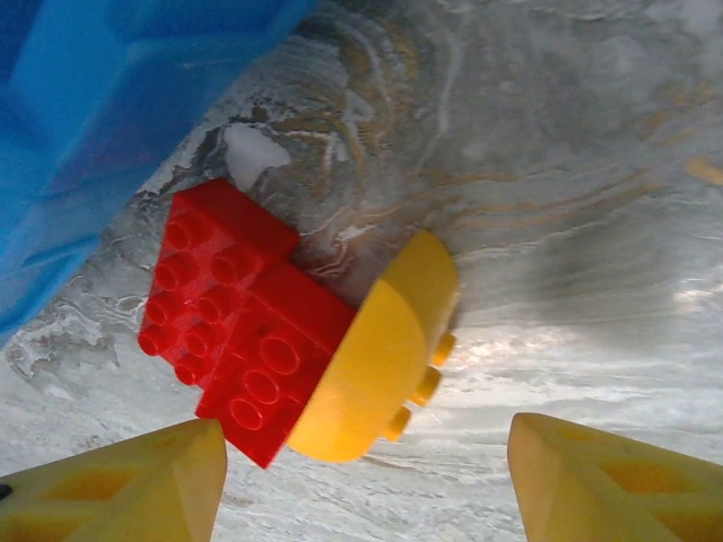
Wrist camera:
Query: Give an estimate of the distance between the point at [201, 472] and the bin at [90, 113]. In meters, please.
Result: 0.066 m
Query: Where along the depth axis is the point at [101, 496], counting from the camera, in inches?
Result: 2.9 in
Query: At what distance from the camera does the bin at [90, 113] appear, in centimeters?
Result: 7.0 cm
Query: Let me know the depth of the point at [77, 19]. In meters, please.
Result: 0.062 m
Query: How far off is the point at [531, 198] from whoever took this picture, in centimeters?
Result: 10.1 cm
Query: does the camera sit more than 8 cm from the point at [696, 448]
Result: Yes
